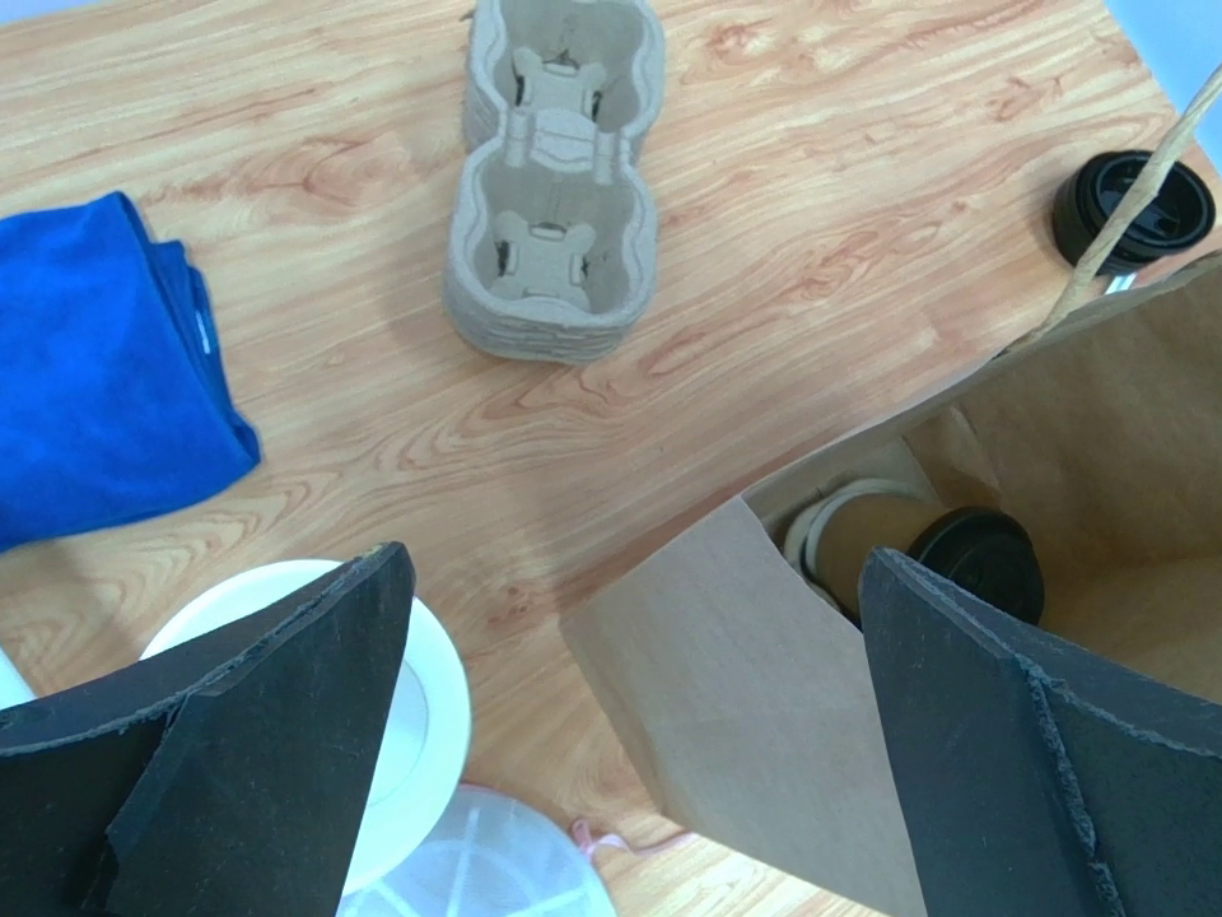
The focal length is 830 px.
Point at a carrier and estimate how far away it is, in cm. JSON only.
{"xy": [555, 182], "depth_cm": 44.1}
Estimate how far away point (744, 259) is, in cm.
55.4
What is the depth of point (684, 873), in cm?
44.8
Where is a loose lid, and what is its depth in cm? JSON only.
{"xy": [1181, 208], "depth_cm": 59.2}
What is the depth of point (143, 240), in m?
0.43
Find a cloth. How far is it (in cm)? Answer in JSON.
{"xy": [23, 372], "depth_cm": 39.8}
